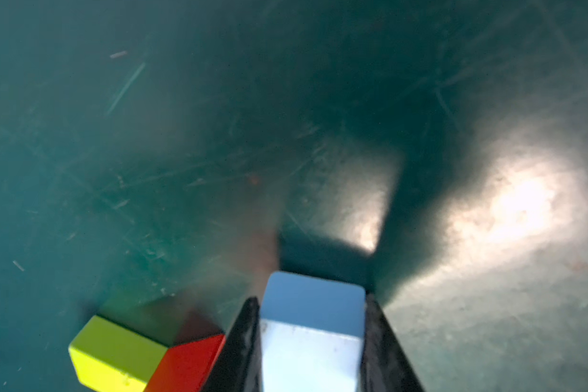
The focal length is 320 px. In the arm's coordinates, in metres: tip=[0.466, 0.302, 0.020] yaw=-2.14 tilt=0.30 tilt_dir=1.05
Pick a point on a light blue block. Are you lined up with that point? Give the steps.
Light blue block: at (312, 310)
Spot straight below the gripper: (311, 335)
Offset right in the image ≈ 0.001 m
Offset up in the image ≈ 0.017 m
Image right, in the arm's axes = (cos(yaw), sin(yaw)) = (cos(-2.14), sin(-2.14)) = (-0.539, -0.842)
Image up, in the arm's axes = (-sin(yaw), cos(yaw)) = (0.842, -0.539)
Move = offset right × image right + offset up × image up = 0.001 × (-0.539, -0.842) + 0.017 × (0.842, -0.539) = (0.014, -0.010) m
Target = tip + move = (0.466, 0.302) + (0.014, -0.010) = (0.480, 0.292) m
Distance to move = √(0.014² + (-0.010)²) = 0.017 m
Lined up (within 0.02 m)? 0.017 < 0.02, so yes
